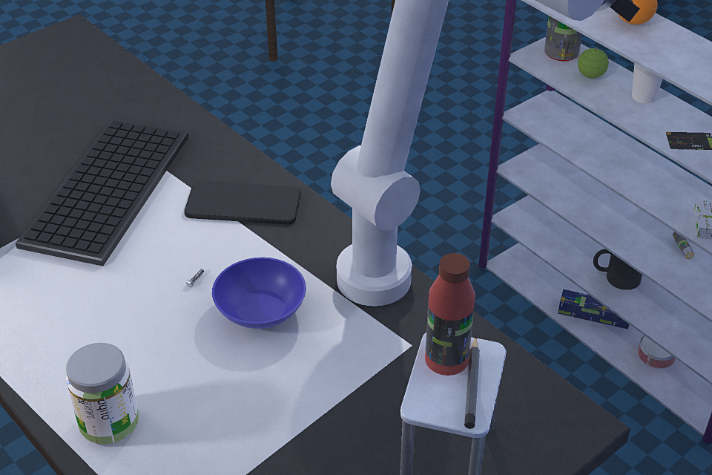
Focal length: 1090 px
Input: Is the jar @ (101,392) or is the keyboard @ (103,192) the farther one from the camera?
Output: the keyboard
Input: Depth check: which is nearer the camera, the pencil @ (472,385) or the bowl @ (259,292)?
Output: the pencil
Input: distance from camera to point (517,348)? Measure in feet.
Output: about 4.5 ft
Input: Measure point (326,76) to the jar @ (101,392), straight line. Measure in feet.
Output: about 7.4 ft
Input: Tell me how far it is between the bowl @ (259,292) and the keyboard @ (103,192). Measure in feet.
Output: about 1.0 ft
